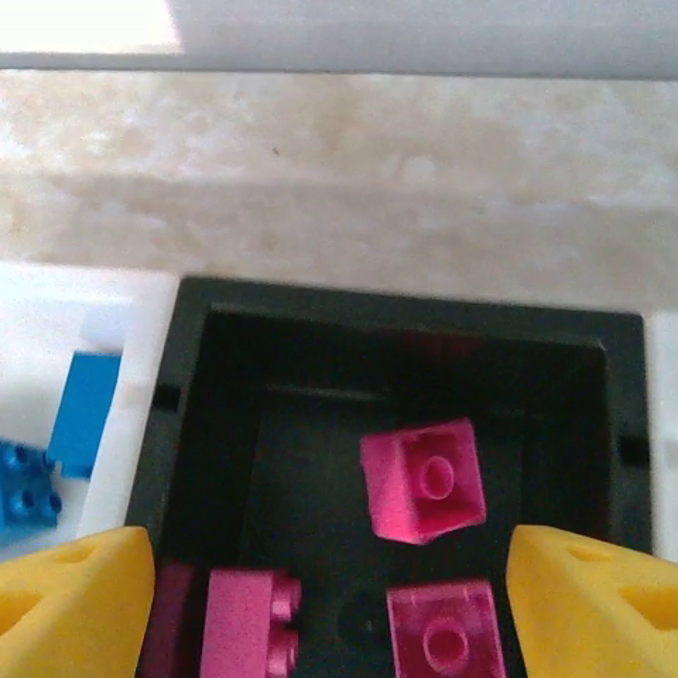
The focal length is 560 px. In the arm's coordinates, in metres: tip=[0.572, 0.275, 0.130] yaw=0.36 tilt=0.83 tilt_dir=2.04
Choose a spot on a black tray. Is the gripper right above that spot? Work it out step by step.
Black tray: pixel (399, 304)
Spot straight below the gripper: (365, 557)
Error right in the image ≈ 0.014 m
Error up in the image ≈ 0.060 m
Image right, in the arm's axes = (cos(yaw), sin(yaw)) = (cos(0.36), sin(0.36)) = (0.936, 0.352)
Image up, in the arm's axes = (-sin(yaw), cos(yaw)) = (-0.352, 0.936)
Move = error right × image right + error up × image up = 0.014 × (0.936, 0.352) + 0.060 × (-0.352, 0.936) = (-0.008, 0.061) m
New position = tip + move = (0.572, 0.275) + (-0.008, 0.061) = (0.564, 0.336) m
Distance to move = √((-0.008)² + 0.061²) = 0.062 m
Lined up (within 0.02 m)? 0.062 ≥ 0.02, so no
